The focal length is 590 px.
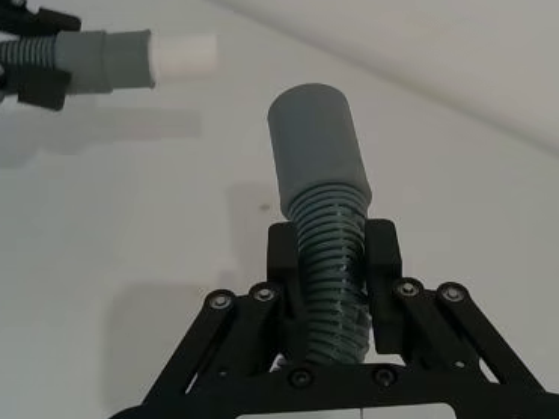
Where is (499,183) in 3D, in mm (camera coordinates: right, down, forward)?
(114, -14, 300)

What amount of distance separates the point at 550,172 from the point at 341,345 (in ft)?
0.681

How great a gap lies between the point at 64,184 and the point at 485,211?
201 mm

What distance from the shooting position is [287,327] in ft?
0.505

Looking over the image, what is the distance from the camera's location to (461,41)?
0.368 meters

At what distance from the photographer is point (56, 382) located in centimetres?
22.1

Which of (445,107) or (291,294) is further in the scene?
(445,107)

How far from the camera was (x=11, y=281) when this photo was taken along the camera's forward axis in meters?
0.243

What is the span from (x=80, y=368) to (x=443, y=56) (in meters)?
0.268

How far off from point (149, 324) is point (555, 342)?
0.168 m

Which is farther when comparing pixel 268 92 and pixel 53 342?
pixel 268 92

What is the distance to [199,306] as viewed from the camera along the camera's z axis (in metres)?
0.243

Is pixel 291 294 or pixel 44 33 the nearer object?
pixel 291 294

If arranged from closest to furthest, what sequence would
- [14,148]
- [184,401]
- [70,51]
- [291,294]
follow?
[184,401], [291,294], [70,51], [14,148]

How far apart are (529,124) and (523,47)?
0.055 m

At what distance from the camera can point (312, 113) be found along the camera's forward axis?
179 mm

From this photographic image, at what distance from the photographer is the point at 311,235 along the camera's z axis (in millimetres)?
167

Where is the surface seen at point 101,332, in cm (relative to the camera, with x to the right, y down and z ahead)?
(-6.8, 4.7, 23.4)

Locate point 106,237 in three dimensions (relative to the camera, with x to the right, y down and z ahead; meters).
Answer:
(-0.074, 0.012, 0.259)

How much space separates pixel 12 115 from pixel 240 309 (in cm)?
20.5

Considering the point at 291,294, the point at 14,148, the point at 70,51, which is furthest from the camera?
the point at 14,148

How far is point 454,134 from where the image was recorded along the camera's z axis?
1.048ft

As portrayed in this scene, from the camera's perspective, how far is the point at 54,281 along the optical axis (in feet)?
0.803
